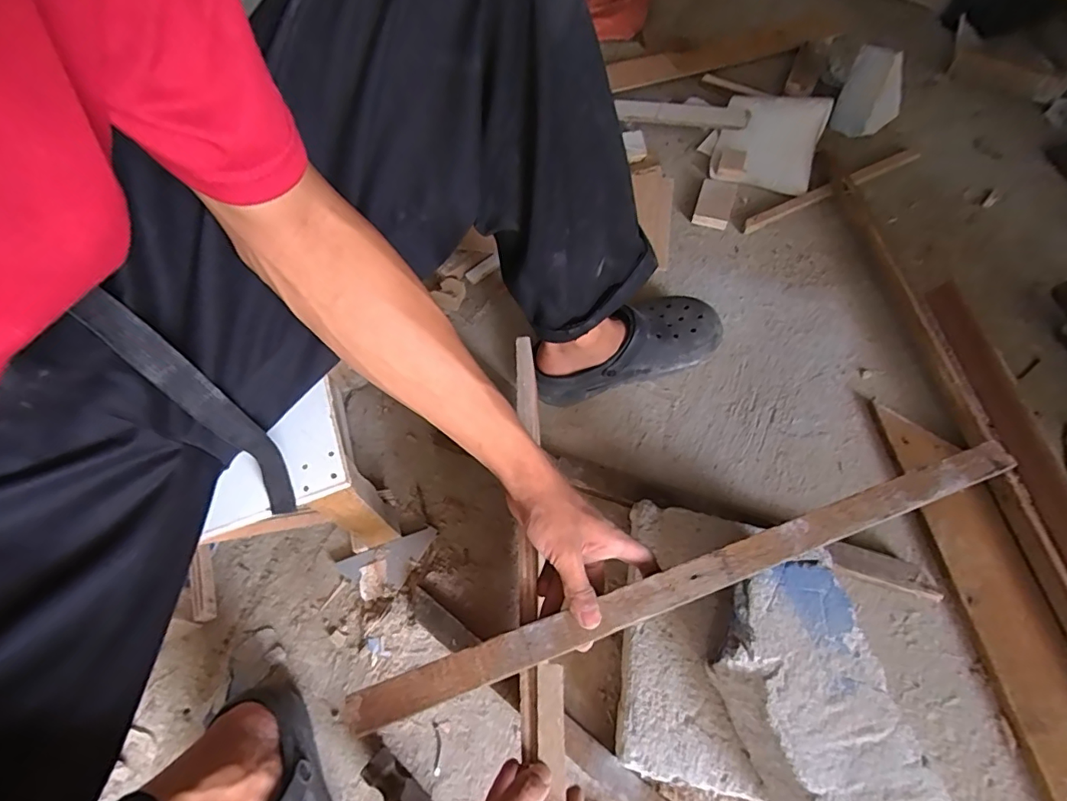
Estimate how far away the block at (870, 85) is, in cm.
92.9
